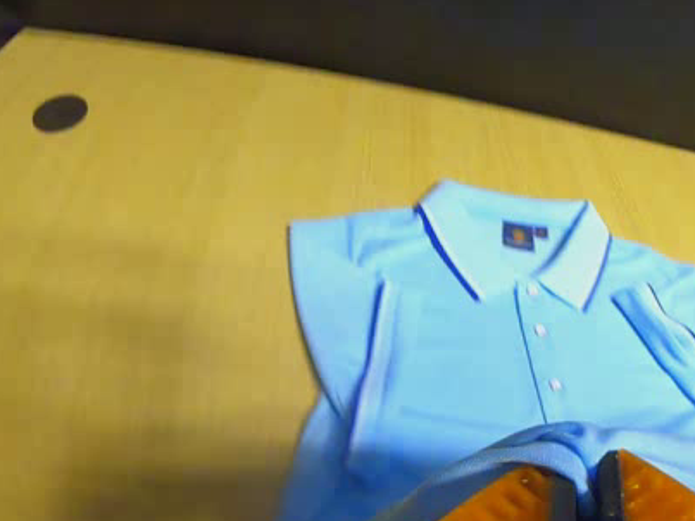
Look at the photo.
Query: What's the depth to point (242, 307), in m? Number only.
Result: 0.370
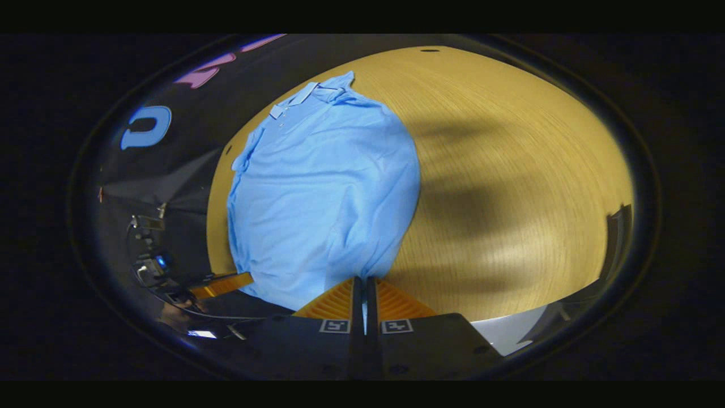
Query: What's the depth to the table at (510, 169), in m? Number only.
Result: 0.122
